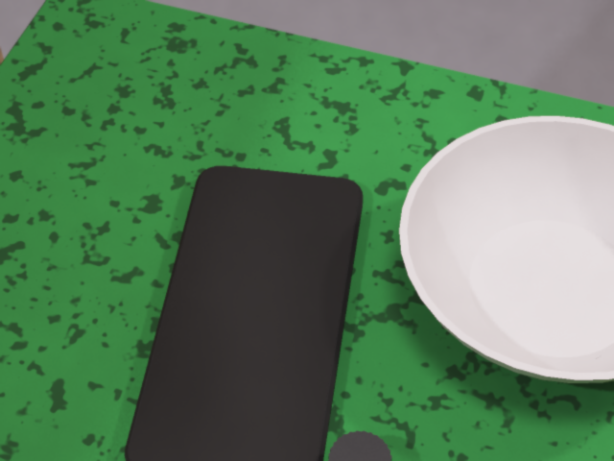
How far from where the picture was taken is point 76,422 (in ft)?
1.567

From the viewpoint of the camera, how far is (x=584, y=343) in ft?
1.613

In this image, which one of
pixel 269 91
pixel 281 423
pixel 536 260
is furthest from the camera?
pixel 269 91

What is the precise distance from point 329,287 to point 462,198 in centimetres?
7.0

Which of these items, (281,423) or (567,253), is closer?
(281,423)

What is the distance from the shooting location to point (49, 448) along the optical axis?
471mm

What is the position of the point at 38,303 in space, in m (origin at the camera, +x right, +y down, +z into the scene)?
(-0.112, 0.030, 0.513)

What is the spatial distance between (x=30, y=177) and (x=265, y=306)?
13.4 cm

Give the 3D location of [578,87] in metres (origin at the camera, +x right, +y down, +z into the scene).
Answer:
(0.381, -0.200, 1.727)

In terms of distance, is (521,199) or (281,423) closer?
(281,423)

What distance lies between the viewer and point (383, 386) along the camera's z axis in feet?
1.592

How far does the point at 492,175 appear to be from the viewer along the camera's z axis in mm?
526

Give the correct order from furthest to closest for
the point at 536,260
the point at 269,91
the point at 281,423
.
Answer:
the point at 269,91 > the point at 536,260 > the point at 281,423

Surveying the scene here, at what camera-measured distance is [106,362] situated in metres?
0.494

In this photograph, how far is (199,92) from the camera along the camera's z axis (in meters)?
0.587

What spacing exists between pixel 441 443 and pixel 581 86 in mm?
1333

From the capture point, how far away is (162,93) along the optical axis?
0.587m

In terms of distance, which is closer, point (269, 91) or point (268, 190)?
point (268, 190)

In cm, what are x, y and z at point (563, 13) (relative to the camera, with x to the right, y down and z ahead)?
(38.1, -32.1, 182.2)

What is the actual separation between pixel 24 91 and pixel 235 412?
0.211 m

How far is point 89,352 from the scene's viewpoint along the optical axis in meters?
0.497

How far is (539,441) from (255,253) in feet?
0.458

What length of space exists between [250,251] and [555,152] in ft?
0.451
